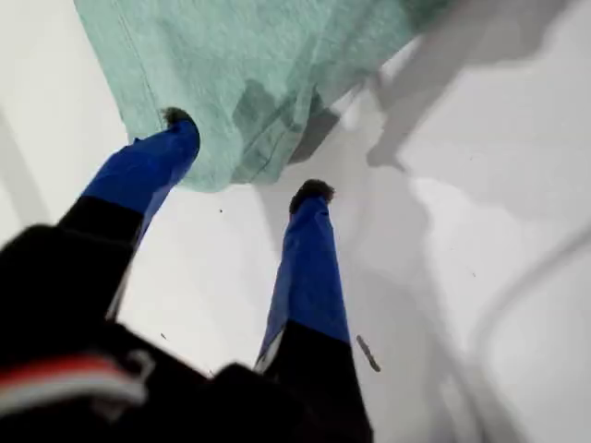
[request] What's the distance to the spot at (526, 88) from the camera position, in cm? Digits only.
[reply] 14.1
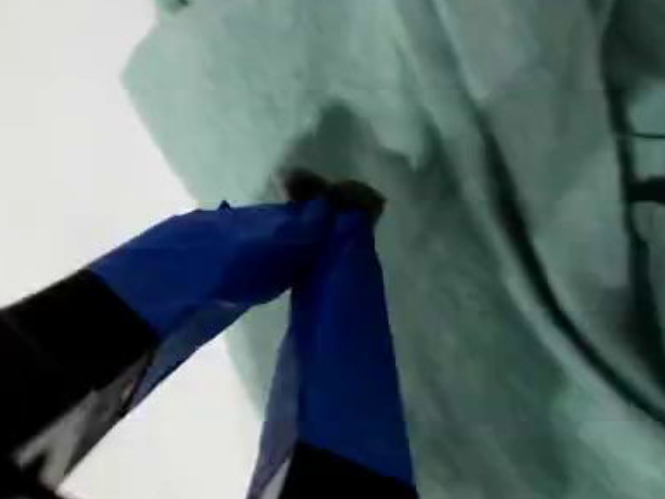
[request] What's the distance to the spot at (237, 434) from the camera position, in cm? Digits only.
[reply] 24.1
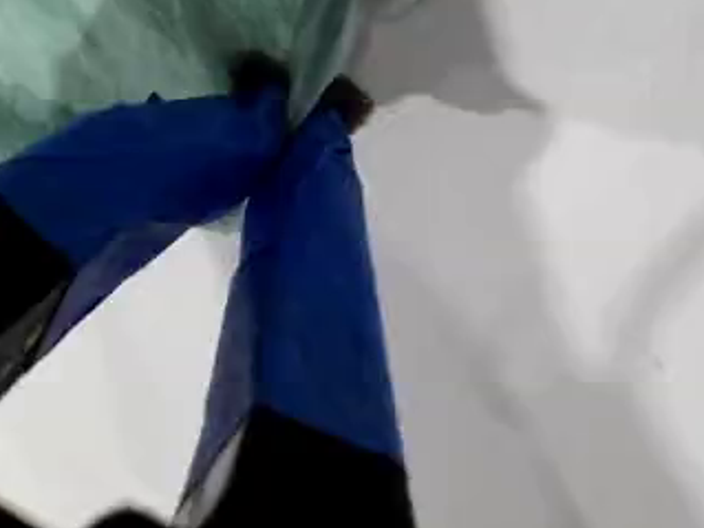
[request] What's the distance to the spot at (411, 255) from the camera position, in cm? Digits only.
[reply] 17.2
